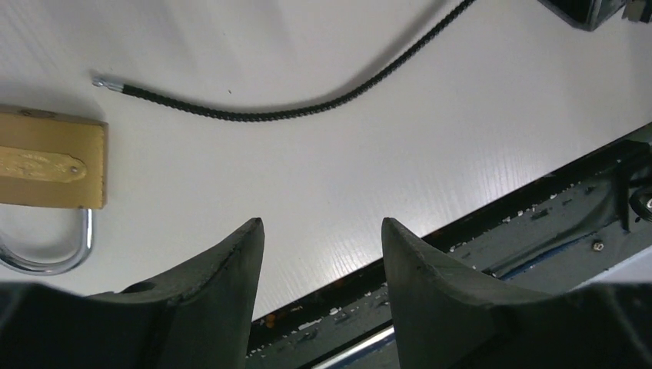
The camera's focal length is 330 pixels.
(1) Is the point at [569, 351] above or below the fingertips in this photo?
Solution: below
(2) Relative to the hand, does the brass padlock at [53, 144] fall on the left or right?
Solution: left
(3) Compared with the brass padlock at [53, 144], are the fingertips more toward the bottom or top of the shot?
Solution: bottom
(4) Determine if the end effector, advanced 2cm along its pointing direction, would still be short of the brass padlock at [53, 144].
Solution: yes
